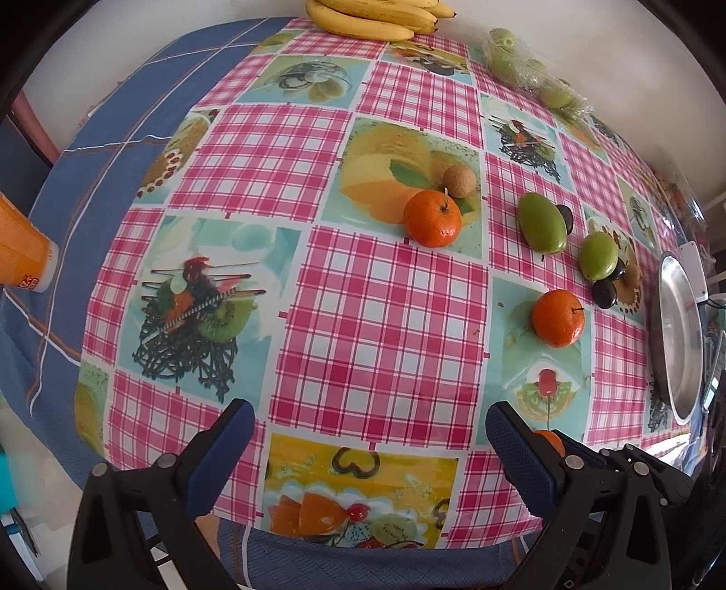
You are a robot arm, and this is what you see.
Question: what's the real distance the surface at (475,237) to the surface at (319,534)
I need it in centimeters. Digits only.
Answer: 22

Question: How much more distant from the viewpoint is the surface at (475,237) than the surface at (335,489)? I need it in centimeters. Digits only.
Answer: 4

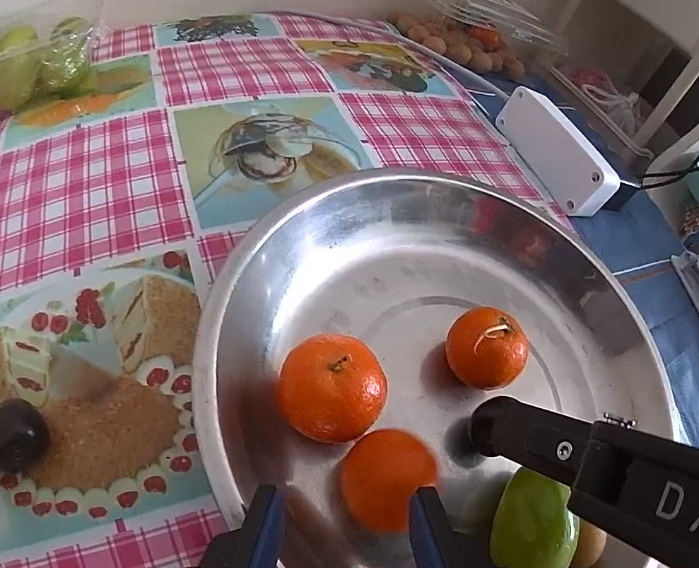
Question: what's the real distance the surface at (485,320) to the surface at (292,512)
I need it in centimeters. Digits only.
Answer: 11

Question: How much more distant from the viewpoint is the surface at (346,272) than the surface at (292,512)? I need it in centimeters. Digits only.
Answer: 7

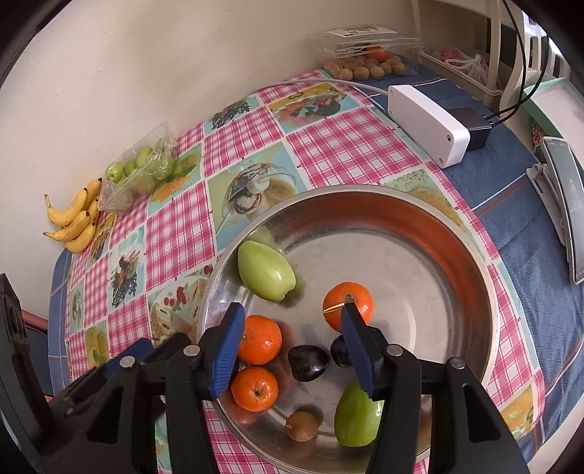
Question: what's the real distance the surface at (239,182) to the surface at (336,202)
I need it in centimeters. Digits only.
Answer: 13

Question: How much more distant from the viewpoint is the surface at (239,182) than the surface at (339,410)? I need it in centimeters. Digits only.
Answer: 14

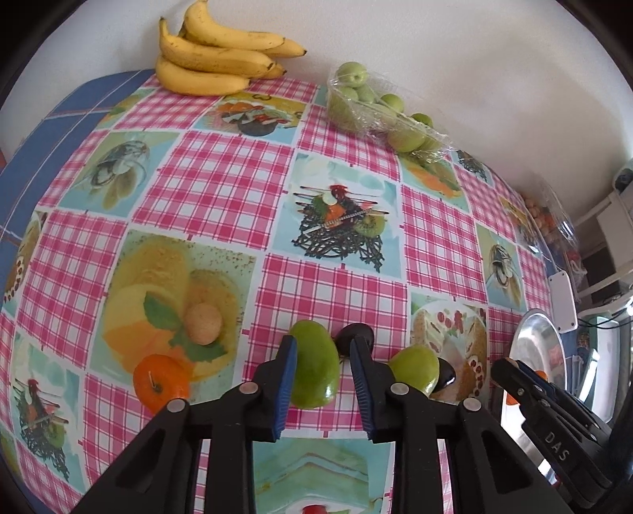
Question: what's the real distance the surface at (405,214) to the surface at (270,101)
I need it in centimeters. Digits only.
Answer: 23

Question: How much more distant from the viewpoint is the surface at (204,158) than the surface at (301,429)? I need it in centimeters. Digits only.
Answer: 5

